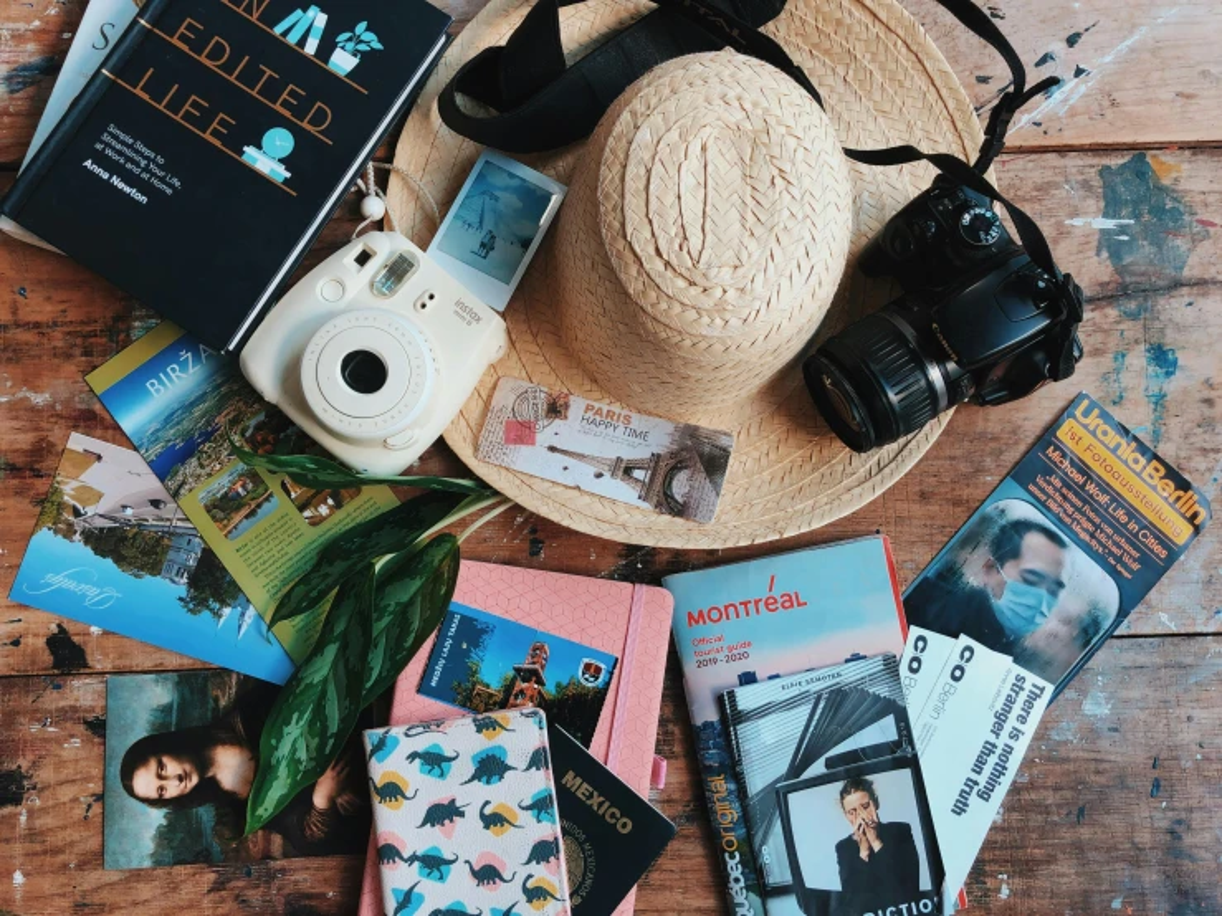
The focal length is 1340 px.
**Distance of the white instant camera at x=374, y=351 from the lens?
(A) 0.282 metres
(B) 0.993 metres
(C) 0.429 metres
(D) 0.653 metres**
D

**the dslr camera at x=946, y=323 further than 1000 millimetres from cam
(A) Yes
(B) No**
B

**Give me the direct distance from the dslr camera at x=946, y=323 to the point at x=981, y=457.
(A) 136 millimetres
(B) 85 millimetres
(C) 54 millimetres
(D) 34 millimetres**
A

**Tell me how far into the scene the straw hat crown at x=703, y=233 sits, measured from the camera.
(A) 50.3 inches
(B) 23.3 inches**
B

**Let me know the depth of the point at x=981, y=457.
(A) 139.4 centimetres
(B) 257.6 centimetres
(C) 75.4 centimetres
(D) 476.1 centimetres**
C

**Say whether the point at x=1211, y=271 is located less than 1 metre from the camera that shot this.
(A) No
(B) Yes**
B

